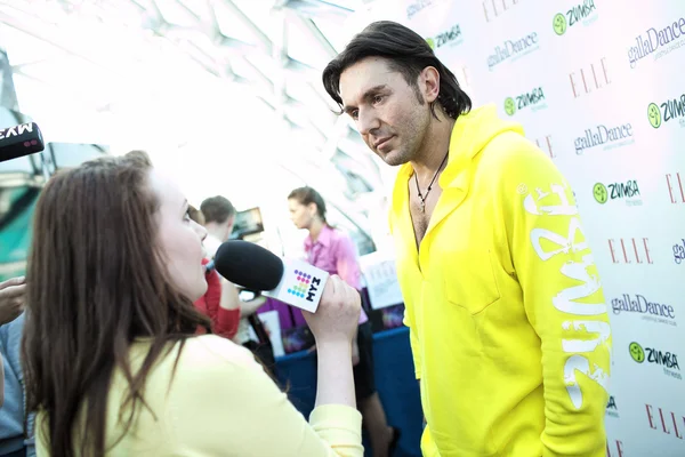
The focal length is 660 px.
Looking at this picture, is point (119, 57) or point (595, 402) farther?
point (119, 57)

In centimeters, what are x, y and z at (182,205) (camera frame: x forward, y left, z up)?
(109, 26, 4)

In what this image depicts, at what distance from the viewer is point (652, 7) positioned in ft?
6.95

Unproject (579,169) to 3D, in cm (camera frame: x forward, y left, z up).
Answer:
(266, -96, 24)

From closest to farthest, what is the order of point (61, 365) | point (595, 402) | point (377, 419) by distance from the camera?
point (61, 365), point (595, 402), point (377, 419)

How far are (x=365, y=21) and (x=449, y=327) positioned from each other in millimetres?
2487

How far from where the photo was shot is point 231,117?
11.6 m

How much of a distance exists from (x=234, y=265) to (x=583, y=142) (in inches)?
71.1

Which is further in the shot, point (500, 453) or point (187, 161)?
point (187, 161)

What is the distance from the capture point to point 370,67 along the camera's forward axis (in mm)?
1685

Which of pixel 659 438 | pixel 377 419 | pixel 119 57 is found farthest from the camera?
pixel 119 57

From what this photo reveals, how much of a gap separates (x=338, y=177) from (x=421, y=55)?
994cm

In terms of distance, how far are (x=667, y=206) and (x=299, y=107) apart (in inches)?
350

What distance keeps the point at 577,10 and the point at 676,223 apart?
34.0 inches

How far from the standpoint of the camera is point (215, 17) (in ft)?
29.4

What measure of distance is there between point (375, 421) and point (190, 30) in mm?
7083

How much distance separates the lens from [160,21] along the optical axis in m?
9.59

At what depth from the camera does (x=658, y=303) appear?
2385 mm

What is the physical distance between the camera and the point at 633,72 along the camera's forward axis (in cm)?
227

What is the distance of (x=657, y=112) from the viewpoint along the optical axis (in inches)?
86.1

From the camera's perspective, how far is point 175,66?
1086 cm

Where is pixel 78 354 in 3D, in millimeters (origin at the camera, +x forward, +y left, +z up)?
(944, 379, -181)

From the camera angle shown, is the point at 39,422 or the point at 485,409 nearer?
the point at 39,422
